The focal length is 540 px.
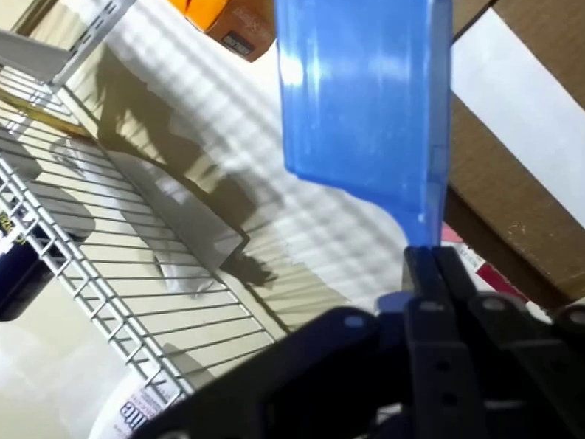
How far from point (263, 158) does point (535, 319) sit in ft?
2.375

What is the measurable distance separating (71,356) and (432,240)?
86.0 centimetres

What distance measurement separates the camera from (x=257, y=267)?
81.6cm

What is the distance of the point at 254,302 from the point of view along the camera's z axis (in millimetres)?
810

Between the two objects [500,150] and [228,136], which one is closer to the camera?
[500,150]

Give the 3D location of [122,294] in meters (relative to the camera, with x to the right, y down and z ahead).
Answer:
(-0.187, 0.083, 0.617)

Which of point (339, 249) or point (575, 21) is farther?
point (339, 249)

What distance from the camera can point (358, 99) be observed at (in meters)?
0.161

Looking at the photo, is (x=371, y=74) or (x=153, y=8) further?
(x=153, y=8)

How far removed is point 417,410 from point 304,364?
27 mm

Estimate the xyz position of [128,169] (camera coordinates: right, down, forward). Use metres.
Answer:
(-0.257, -0.080, 0.880)

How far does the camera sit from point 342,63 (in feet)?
0.530

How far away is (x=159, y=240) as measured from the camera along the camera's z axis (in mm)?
781

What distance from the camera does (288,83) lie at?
0.586ft

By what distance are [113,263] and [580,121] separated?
20.28 inches

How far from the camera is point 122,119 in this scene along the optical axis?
3.007ft

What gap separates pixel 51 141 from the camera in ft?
2.579

